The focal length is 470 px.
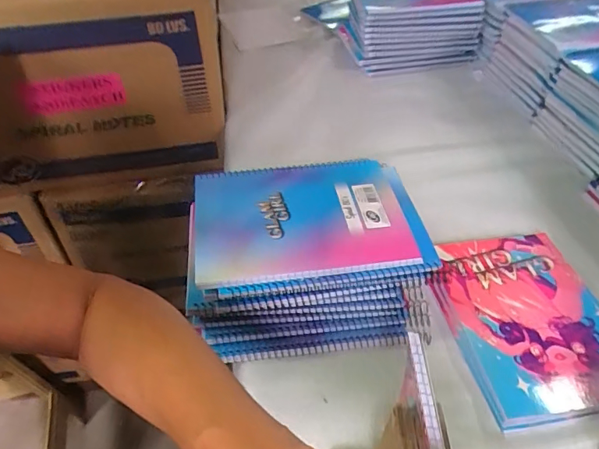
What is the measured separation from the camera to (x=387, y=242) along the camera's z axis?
42.8 centimetres

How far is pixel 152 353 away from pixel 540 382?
33.5 centimetres

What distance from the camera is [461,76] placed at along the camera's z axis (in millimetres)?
885

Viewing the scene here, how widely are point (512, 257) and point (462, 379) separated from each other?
0.552ft

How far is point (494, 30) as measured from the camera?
2.730 ft

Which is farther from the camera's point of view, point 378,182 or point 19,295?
point 378,182

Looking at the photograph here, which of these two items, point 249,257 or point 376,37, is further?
point 376,37

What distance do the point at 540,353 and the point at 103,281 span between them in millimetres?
386

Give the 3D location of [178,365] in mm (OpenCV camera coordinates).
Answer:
(-73, 85, 286)

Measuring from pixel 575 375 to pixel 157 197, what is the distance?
2.145 feet

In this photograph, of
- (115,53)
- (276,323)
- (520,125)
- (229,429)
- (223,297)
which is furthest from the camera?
(520,125)

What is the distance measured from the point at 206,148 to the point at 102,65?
195mm

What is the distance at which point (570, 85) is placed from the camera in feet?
2.235

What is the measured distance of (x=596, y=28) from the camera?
3.167 ft

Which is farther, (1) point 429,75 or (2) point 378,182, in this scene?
(1) point 429,75

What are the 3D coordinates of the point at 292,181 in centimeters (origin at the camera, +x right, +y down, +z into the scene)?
(-0.8, -4.6, 50.0)

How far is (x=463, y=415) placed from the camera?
0.417 m

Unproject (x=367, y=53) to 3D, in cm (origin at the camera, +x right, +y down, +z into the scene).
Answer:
(12.9, -32.4, 89.4)

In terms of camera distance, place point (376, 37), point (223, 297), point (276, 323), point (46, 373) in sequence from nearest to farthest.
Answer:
point (223, 297) < point (276, 323) < point (376, 37) < point (46, 373)

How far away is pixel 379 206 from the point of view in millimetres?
462

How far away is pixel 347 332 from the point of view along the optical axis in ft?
1.507

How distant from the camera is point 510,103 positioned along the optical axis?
0.758 metres

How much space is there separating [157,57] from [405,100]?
0.411 m
